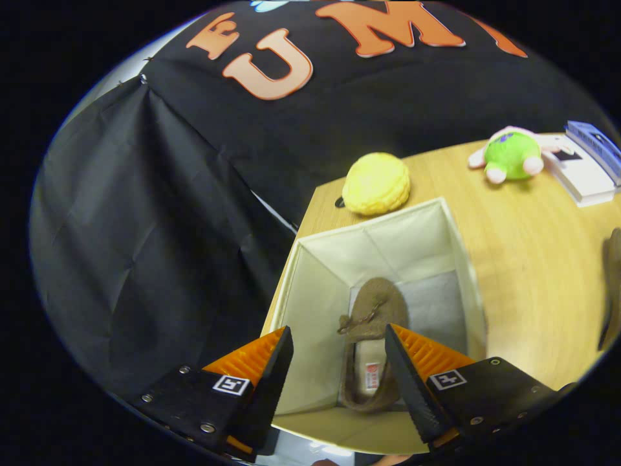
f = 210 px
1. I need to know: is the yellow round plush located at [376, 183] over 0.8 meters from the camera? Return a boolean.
False
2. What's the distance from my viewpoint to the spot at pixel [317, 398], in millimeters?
199 millimeters.
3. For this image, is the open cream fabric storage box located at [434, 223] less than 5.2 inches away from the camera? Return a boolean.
False
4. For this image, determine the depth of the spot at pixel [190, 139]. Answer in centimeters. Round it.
64 centimeters.
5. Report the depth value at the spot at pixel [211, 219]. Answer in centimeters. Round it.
73 centimeters.
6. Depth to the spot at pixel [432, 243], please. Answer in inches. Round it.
9 inches.
